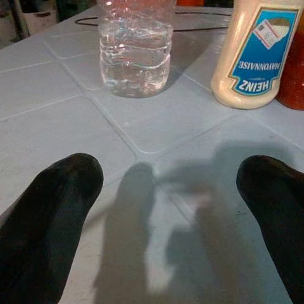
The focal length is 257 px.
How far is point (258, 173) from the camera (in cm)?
8.9
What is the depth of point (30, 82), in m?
0.251
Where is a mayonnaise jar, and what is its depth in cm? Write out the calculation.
Pixel: (259, 54)
Opposite edges: (224, 40), (286, 58)
Span in the image = √((286 − 224)² + (58 − 40)²) = 65 px
Real span ≈ 5.3 cm
Distance = focal length × real span ÷ span in the image = 257 × 5.3 ÷ 65 = 21.0 cm
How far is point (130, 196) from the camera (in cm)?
14.4
